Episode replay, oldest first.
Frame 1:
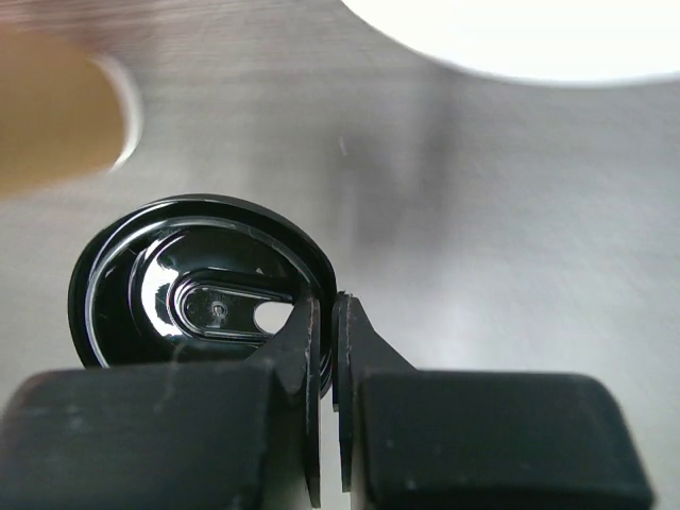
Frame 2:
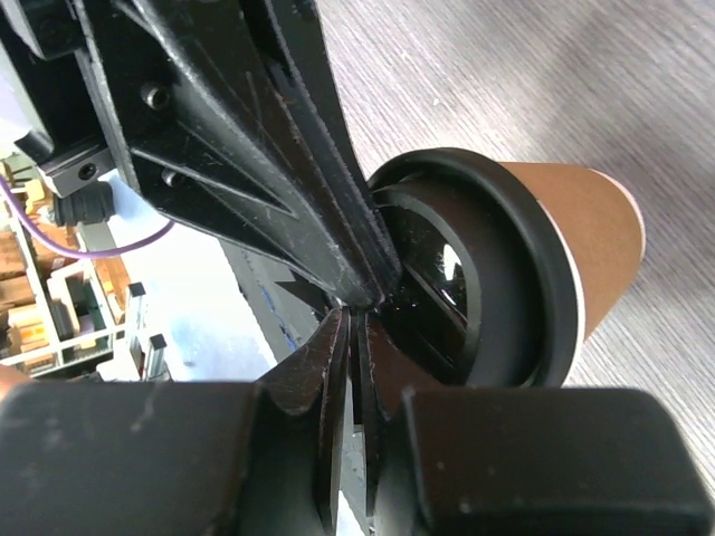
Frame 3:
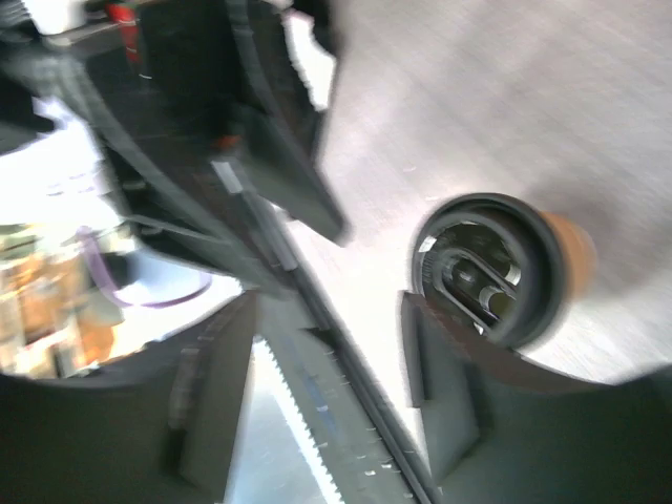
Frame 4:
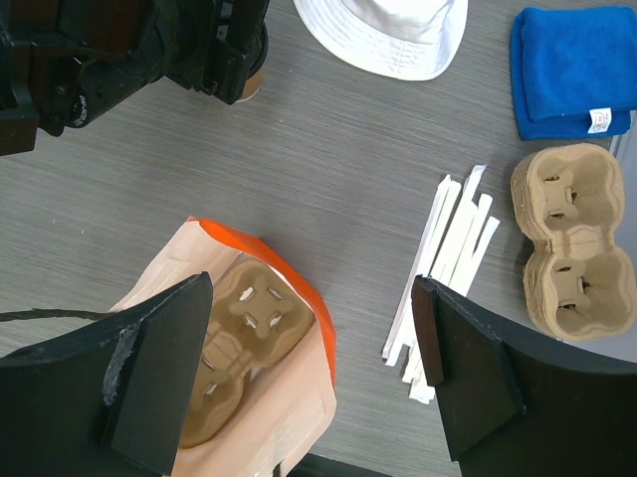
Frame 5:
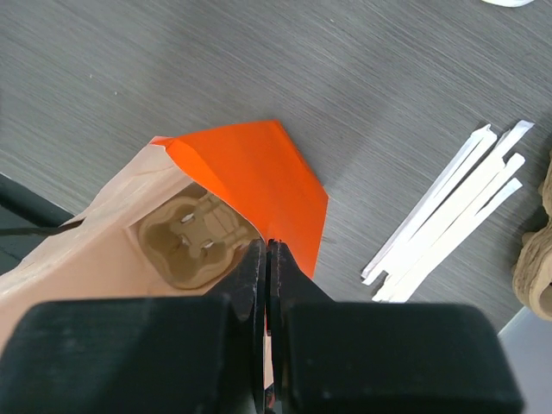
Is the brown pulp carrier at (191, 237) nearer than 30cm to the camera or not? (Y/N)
N
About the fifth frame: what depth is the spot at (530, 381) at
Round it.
43cm
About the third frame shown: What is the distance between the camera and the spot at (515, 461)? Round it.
6cm
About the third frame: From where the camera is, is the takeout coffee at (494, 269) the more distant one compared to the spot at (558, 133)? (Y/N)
N
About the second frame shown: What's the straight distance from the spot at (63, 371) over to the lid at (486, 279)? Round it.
349cm
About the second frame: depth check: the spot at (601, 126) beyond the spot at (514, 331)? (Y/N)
Y
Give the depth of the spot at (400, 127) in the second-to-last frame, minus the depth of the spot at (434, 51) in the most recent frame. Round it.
11cm
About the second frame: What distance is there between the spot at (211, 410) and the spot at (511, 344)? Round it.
9cm
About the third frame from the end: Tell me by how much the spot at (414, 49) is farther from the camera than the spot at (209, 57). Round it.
17cm
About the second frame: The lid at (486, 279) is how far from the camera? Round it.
11cm
